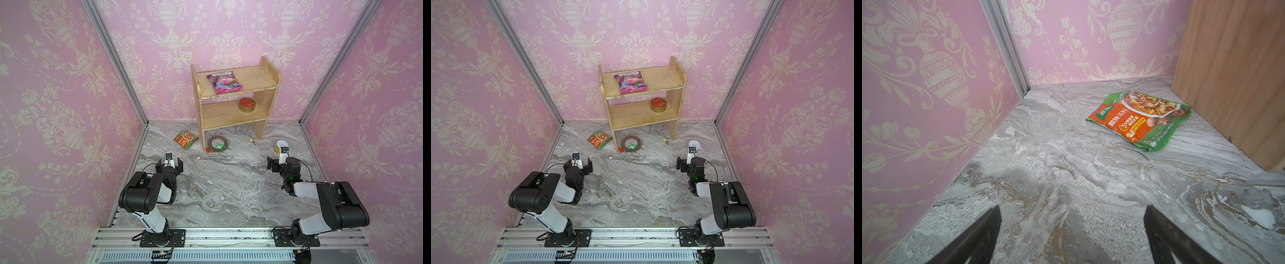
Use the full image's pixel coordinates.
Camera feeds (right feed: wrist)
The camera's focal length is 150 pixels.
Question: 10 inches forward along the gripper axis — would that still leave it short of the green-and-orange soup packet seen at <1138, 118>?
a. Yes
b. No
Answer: b.

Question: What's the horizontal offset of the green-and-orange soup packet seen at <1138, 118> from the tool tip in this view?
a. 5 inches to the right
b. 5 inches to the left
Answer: a.

